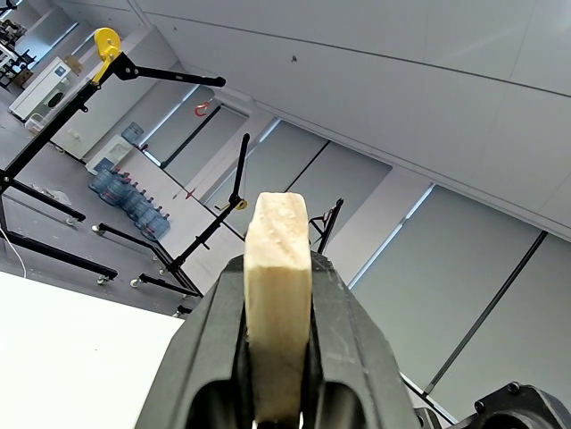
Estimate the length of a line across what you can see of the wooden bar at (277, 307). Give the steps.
Physical size ≈ 1.4 cm
Opposite edges: (244, 307), (310, 307)
Apparent size = 310 - 244 = 66 px
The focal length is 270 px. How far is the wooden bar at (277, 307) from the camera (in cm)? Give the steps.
Distance = focal length * physical size / apparent size = 270 * 1.4 / 66 = 5.7 cm
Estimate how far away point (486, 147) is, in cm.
201.5
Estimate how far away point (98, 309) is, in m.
0.44
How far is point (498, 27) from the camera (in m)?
1.44
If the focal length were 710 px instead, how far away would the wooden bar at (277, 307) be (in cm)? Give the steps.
Distance = focal length * physical size / apparent size = 710 * 1.4 / 66 = 15.1 cm
